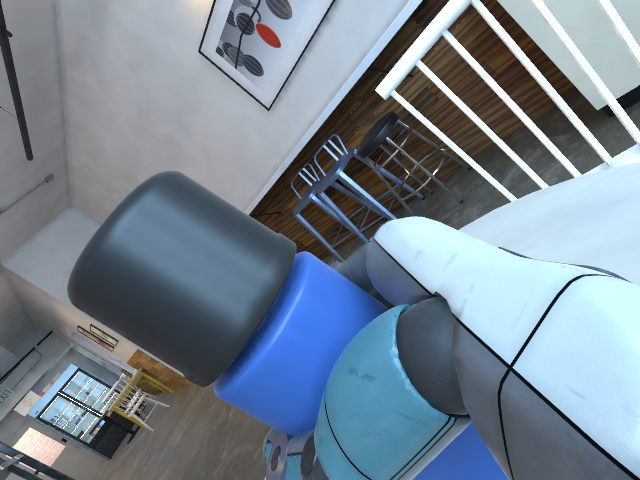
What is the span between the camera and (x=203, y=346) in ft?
0.435

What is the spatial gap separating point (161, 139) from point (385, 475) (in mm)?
4081

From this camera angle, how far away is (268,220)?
392.8 centimetres

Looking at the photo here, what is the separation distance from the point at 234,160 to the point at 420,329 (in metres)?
3.568

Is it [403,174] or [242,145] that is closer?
[403,174]

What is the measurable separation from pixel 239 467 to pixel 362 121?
8.226 feet

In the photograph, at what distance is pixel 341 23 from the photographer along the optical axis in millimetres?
2192

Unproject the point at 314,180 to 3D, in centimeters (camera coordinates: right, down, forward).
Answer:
(-4.7, -50.7, 310.1)

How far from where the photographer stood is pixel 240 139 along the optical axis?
10.621 feet

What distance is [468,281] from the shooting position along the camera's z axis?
9.2 centimetres

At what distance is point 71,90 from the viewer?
12.122ft

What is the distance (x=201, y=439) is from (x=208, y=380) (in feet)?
13.087

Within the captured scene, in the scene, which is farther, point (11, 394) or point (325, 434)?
point (11, 394)

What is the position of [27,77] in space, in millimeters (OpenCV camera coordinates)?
(-2599, -1444, 3235)

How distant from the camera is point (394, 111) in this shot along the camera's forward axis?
2.447 meters

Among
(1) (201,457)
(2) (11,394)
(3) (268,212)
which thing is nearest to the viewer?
(1) (201,457)

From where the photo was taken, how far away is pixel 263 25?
7.809ft

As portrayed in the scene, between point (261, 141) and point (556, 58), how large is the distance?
88.14 inches

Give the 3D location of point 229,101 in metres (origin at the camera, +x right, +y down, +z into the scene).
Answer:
(-0.739, -1.132, 2.974)

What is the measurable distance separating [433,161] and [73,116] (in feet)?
12.733

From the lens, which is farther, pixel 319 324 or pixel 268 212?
pixel 268 212

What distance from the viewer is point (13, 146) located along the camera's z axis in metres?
3.690

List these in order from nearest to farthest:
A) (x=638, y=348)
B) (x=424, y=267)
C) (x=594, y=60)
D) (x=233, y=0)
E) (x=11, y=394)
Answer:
(x=638, y=348), (x=424, y=267), (x=594, y=60), (x=233, y=0), (x=11, y=394)
